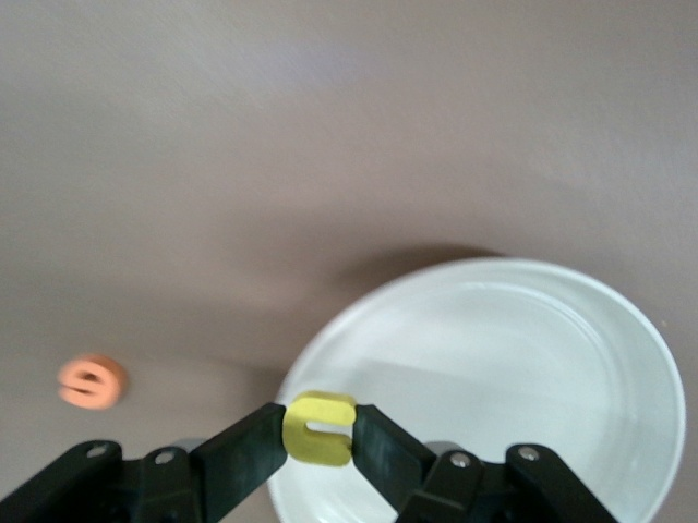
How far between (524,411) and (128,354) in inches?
7.94

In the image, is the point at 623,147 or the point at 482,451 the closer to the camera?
the point at 623,147

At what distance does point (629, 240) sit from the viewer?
201 millimetres

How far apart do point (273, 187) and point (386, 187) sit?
50 mm

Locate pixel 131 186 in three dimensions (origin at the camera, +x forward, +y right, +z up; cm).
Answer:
(18.4, -9.7, 3.4)

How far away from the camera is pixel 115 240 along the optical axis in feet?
0.62

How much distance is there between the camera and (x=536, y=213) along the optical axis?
19.5cm

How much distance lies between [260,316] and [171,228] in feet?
0.19

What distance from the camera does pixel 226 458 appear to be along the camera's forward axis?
0.11m

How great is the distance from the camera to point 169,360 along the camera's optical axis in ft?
0.68

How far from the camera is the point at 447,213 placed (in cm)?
19.3

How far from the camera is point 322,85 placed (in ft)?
0.58

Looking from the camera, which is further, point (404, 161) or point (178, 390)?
point (178, 390)

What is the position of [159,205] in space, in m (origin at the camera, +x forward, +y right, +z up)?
(0.186, -0.085, 0.026)

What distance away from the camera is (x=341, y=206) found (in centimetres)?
19.0

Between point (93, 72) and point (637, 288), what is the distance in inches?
10.48

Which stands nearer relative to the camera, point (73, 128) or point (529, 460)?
point (529, 460)

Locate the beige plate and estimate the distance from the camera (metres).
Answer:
[567,360], 0.210 metres
